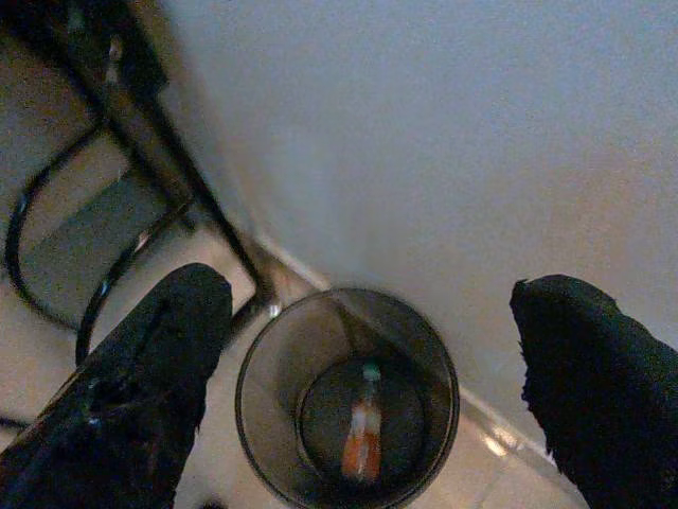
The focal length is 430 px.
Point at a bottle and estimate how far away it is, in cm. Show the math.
Pixel: (361, 460)
Edges: (359, 481), (369, 363)
Apparent size = √((369 − 359)² + (481 − 363)²) = 118 px
Physical size ≈ 16.6 cm
Distance = focal length × physical size / apparent size = 430 × 16.6 / 118 = 60.5 cm
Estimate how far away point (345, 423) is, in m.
0.644
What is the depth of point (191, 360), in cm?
7.5
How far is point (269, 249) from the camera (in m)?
0.730
